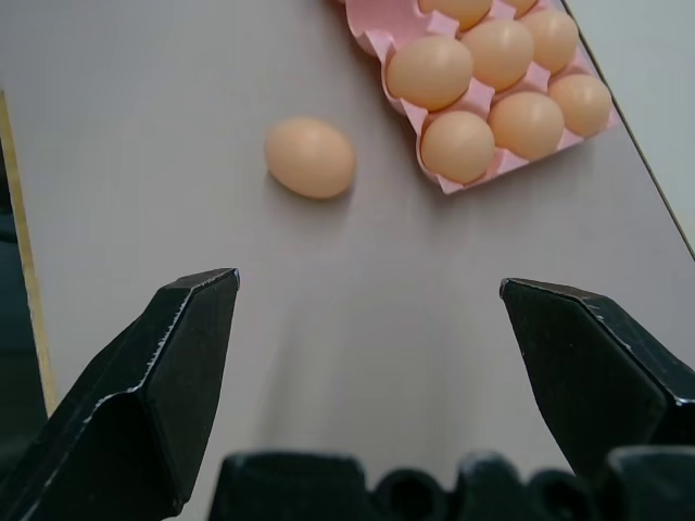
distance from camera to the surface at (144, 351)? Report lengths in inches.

2.4 in

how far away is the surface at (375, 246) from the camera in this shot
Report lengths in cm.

23.2 cm

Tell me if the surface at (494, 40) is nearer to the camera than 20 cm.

no

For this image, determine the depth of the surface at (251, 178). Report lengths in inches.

9.0 in

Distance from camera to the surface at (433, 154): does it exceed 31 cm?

no

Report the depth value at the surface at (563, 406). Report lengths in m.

0.079 m

